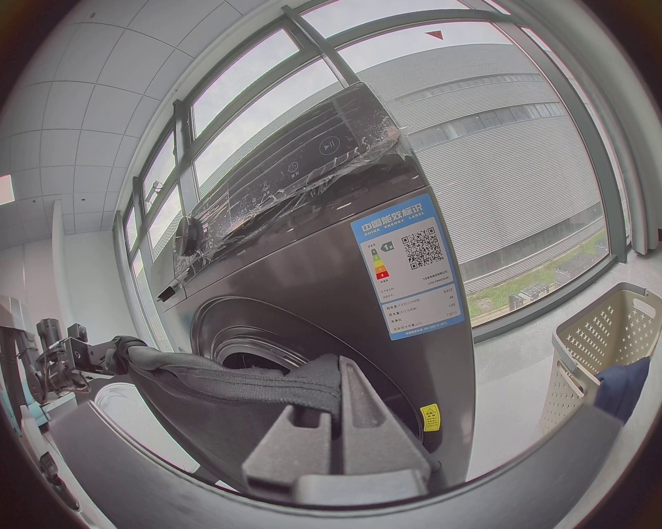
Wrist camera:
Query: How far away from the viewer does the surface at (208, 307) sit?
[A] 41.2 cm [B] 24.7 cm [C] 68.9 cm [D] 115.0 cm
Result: [B] 24.7 cm
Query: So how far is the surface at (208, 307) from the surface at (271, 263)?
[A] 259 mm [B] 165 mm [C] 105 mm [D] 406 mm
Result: [B] 165 mm
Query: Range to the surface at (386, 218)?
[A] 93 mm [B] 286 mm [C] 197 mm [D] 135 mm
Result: [D] 135 mm
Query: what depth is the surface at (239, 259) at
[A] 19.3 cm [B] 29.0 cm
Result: [A] 19.3 cm
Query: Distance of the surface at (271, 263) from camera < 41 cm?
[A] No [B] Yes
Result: [B] Yes
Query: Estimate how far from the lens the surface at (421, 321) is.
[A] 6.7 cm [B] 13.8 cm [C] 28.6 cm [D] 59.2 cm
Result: [B] 13.8 cm
